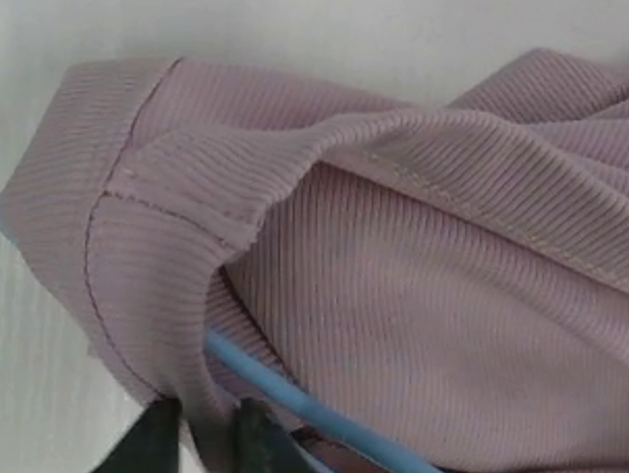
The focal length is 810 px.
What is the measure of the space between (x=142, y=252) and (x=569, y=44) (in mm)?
137

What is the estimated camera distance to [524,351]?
182 mm

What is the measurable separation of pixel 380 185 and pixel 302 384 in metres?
0.04

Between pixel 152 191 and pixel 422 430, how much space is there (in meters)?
0.08

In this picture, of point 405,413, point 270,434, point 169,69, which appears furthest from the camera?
point 405,413

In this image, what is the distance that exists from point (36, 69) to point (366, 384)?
10.2 cm

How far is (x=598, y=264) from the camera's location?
16.8 cm

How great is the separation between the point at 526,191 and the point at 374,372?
47 millimetres

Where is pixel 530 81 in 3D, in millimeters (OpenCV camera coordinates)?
(52, -37, 212)

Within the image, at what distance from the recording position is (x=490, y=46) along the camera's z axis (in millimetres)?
212

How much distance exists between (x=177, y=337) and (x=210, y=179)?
0.03 m

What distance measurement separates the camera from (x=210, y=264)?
0.12 metres

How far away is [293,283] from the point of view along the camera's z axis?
0.539 ft

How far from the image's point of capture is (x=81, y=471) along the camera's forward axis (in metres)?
0.19

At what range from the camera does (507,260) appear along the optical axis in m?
0.17

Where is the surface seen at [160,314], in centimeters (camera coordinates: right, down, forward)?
(-2.5, 1.3, 13.0)

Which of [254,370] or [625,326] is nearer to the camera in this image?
[254,370]

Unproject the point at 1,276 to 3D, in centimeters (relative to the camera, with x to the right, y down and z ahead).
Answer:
(-7.4, 0.9, 18.4)

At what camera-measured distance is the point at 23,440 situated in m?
0.19

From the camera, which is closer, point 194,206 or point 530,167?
point 194,206

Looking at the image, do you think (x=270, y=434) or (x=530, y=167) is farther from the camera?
(x=530, y=167)

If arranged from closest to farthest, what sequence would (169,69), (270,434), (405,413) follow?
(270,434)
(169,69)
(405,413)

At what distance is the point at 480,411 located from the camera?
0.18m
